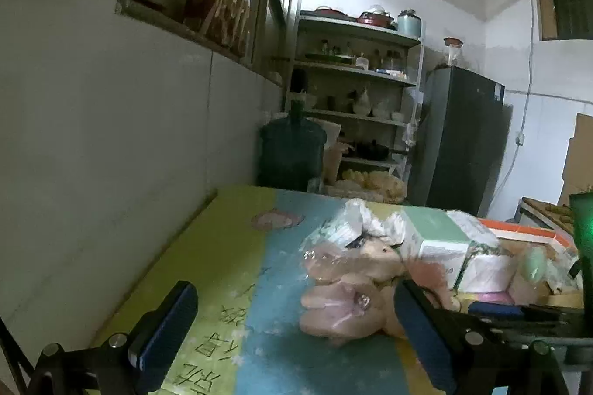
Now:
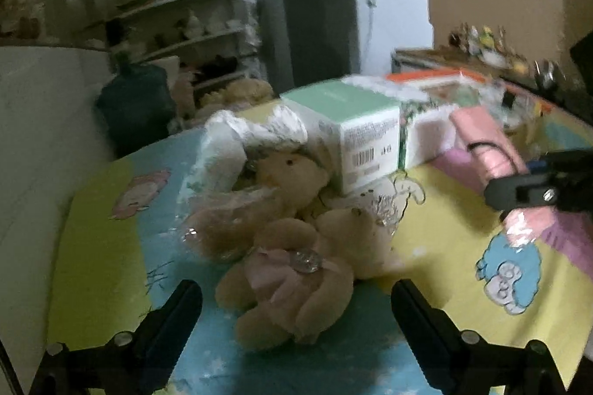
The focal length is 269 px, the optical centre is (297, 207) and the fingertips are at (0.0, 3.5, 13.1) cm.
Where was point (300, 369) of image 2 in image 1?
[322, 357]
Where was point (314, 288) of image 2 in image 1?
[356, 315]
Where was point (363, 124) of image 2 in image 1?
[439, 246]
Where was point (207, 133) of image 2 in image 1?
[345, 208]
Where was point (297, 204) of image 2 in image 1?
[376, 276]
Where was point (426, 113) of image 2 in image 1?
[488, 256]
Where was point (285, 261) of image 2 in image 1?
[351, 295]
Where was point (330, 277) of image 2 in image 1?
[368, 316]
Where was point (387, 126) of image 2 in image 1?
[455, 255]
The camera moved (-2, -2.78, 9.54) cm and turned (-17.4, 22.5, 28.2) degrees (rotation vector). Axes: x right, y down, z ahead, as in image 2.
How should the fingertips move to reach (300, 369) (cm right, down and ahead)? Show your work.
Match in image 1: (322, 357)
Lens distortion: noticeable, but triangulation still works here
With the camera's turn undone = (322, 357) rotated by (17.4, -22.5, -28.2) degrees = (264, 263)
Shift in y = 263 − 369 = -106 px
Pixels from centre = 263 − 207 = 56 px
Depth = (focal length × move down − pixels from centre × move ahead) / shift = (269 × (-2.78) − 56 × 9.54) / (-106) = (-747.82 − 534.24) / (-106) = -1282.06 / (-106) = 12.1 cm
Right of the camera ≈ 0.1 cm
Down from the camera ≈ 8.4 cm
Offset = (right, down, depth) − fingertips = (0.1, 8.4, 12.1) − (0.0, 3.5, 13.1) = (0.1, 4.9, -1.0) cm
Would the fingertips close on that exact spot? no
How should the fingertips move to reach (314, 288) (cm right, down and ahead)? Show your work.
Match in image 1: (356, 315)
Lens distortion: small
With the camera's turn undone = (356, 315) rotated by (17.4, -22.5, -28.2) degrees = (273, 216)
Shift in y = 216 − 288 = -72 px
Pixels from centre = 216 − 207 = 9 px
Depth = (focal length × move down − pixels from centre × move ahead) / shift = (269 × (-2.78) − 9 × 9.54) / (-72) = (-747.82 − 85.86) / (-72) = -833.68 / (-72) = 11.6 cm
Right of the camera = (x − centre x) × depth / focal length = (314 − 297) × 11.6 / 269 = 0.7 cm
Down from the camera = (y − centre y) × depth / focal length = (288 − 207) × 11.6 / 269 = 3.5 cm
Offset = (right, down, depth) − fingertips = (0.7, 3.5, 11.6) − (0.0, 3.5, 13.1) = (0.7, 0.0, -1.5) cm
Would the fingertips close on that exact spot? yes
